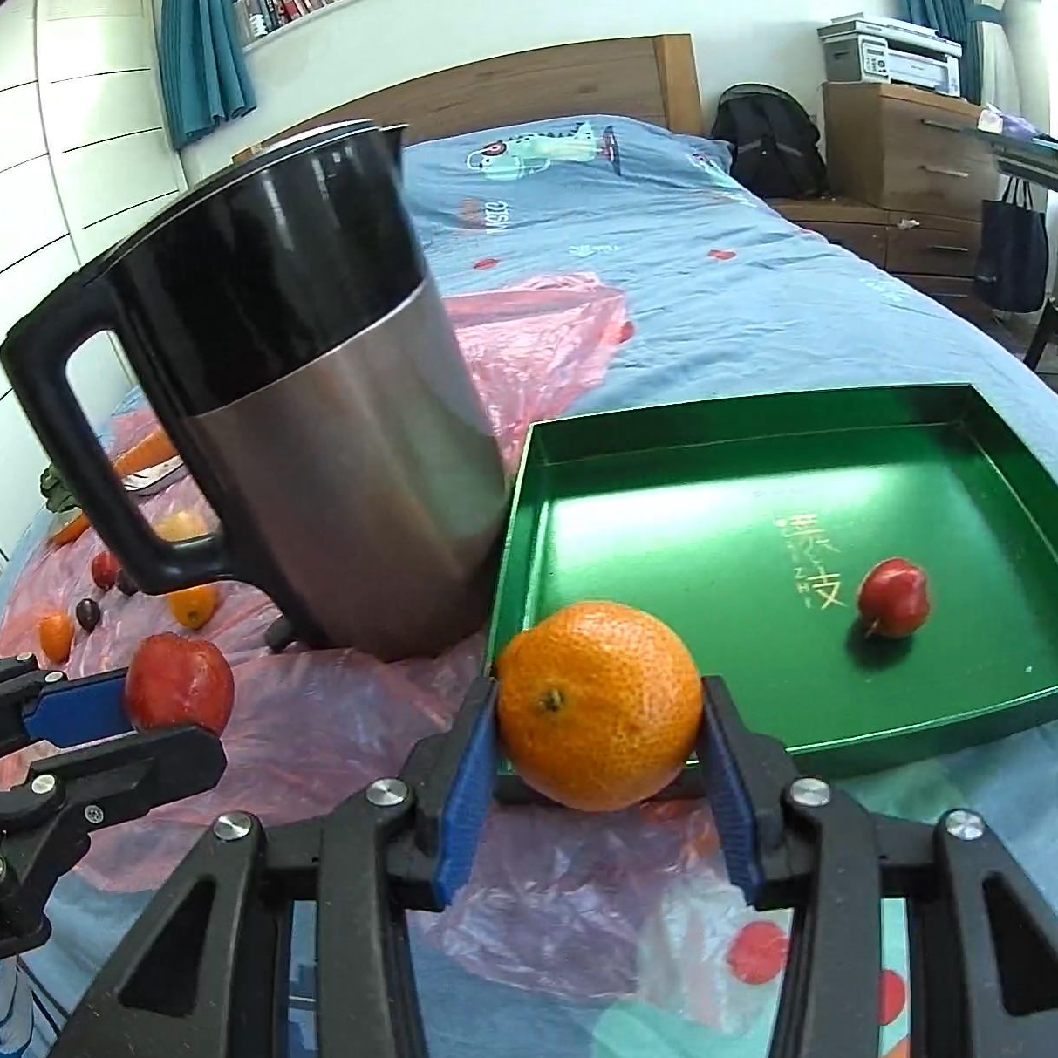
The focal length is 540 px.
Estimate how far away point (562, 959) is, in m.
0.140
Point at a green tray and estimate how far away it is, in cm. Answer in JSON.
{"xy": [740, 522], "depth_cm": 27.4}
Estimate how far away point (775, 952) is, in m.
0.133
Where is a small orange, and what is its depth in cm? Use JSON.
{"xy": [600, 703], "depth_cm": 9.6}
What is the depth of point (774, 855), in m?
0.067
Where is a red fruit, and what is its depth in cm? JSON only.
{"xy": [890, 600], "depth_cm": 19.6}
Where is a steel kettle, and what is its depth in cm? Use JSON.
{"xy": [275, 309], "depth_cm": 13.9}
